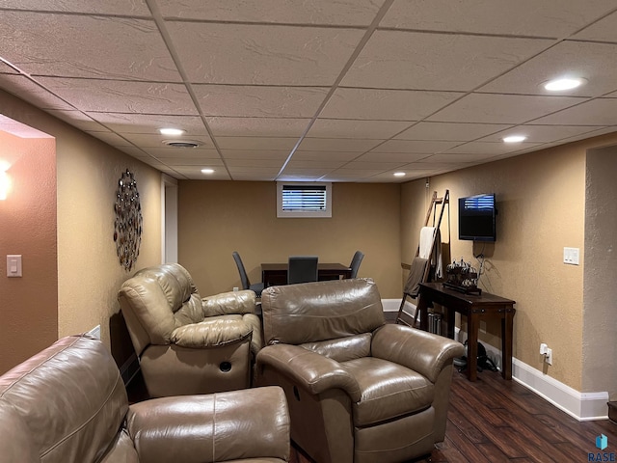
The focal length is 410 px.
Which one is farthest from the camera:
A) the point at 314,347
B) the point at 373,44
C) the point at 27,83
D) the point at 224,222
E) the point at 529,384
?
the point at 224,222

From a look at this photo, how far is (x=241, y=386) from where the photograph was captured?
3.11m

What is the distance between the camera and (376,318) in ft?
10.6

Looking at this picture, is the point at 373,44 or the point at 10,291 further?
the point at 10,291

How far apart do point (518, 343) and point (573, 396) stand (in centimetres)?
71

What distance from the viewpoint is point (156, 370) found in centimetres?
299

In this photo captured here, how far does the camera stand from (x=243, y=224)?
6.48 m

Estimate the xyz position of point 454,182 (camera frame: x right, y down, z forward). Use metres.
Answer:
(1.78, -0.59, 4.96)

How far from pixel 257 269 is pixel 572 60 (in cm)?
551

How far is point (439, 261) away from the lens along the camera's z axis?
505cm

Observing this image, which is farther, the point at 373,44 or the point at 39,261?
the point at 39,261

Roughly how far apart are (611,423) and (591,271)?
110 centimetres

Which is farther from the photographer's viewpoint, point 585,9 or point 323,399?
point 323,399

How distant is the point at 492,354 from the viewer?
4.08 meters

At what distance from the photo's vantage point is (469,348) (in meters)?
3.73

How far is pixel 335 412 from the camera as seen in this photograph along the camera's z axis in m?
2.22

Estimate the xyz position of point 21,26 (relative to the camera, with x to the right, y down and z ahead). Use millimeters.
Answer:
(-860, -614, 1221)

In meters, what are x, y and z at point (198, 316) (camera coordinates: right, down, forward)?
(-1.07, 0.83, 3.95)

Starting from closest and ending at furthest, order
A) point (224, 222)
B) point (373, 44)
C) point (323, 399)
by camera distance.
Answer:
1. point (373, 44)
2. point (323, 399)
3. point (224, 222)

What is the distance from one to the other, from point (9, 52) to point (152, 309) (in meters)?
1.96

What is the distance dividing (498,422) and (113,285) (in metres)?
3.15

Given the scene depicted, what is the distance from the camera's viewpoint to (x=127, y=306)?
3008mm

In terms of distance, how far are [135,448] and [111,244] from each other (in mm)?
2050
